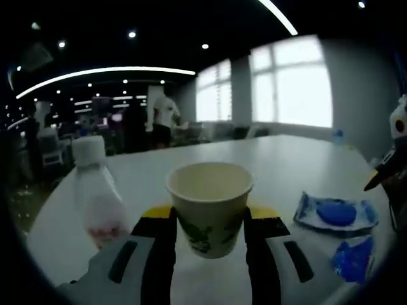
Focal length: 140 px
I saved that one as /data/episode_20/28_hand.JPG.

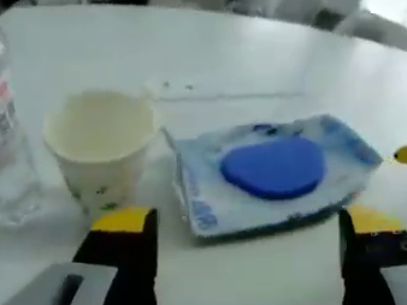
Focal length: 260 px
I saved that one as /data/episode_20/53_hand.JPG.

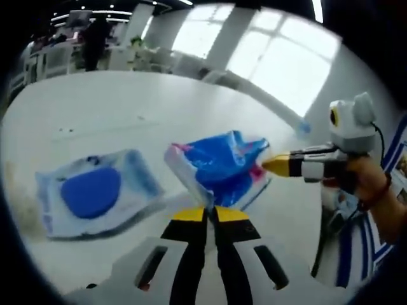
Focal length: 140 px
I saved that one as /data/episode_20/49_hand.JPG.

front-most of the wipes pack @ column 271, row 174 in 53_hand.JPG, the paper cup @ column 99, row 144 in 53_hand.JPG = paper cup
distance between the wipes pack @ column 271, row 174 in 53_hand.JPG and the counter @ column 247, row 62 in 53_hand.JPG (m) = 0.32
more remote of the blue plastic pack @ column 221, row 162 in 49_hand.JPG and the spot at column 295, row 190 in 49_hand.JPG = spot at column 295, row 190 in 49_hand.JPG
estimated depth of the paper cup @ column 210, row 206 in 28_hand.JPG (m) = 0.08
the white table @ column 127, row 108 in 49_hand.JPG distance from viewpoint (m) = 0.33
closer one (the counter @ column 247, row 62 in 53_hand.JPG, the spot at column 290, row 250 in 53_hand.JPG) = spot at column 290, row 250 in 53_hand.JPG
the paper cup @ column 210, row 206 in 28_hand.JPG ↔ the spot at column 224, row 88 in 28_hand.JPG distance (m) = 3.66
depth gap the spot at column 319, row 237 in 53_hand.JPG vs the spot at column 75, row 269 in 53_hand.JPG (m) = 0.12
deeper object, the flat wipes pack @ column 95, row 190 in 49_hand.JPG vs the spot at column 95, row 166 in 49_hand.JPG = spot at column 95, row 166 in 49_hand.JPG
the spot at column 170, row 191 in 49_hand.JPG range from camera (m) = 0.21
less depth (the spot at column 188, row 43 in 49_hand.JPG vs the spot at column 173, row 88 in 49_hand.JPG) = spot at column 173, row 88 in 49_hand.JPG
